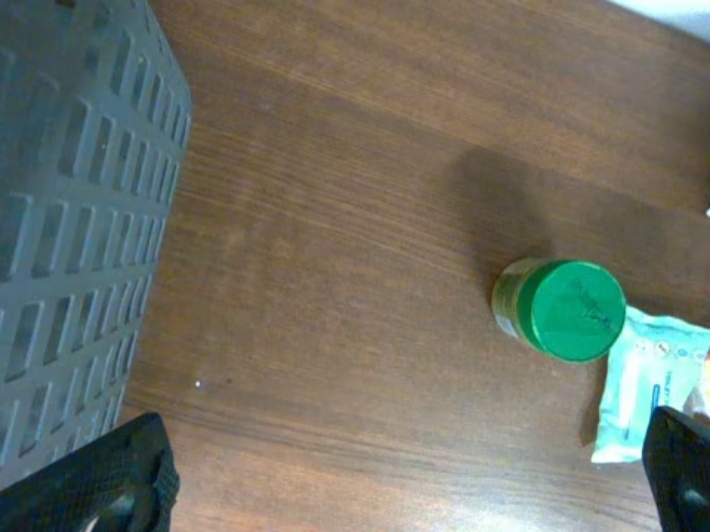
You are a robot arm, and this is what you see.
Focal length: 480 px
Operator: gripper to the gray basket at (65, 105) move?? left right up down fwd back
Answer in cm. Digits only. Use signs: + is right and up and forward.
Robot: (-11.6, +5.1, +9.8)
Operator: Is the packet at (661, 348) rightward of where the gripper currently is? True or false?
Robot: True.
Operator: What is the depth gap between the gripper fingertips and the packet at (661, 348), along the approach direction only? Answer in cm. Digits only.
Robot: 24.2
